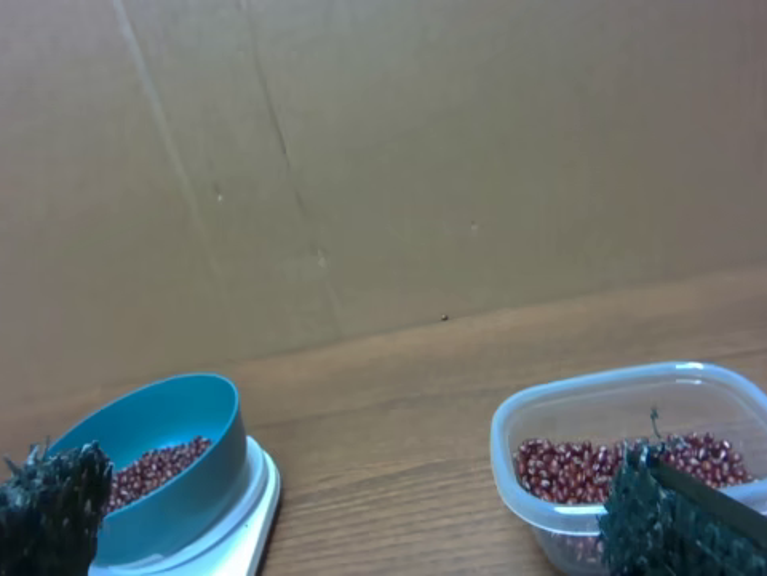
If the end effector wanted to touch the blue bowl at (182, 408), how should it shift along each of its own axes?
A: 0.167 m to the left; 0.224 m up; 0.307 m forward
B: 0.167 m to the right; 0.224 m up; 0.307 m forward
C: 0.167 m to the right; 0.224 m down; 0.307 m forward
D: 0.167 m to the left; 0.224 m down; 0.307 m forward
D: 0.167 m to the left; 0.224 m down; 0.307 m forward
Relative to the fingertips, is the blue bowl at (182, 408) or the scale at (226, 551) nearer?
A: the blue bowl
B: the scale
B: the scale
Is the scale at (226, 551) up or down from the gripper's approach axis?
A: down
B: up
A: down
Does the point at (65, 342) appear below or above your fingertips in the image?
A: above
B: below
A: above
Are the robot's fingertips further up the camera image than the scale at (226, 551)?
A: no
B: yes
B: yes
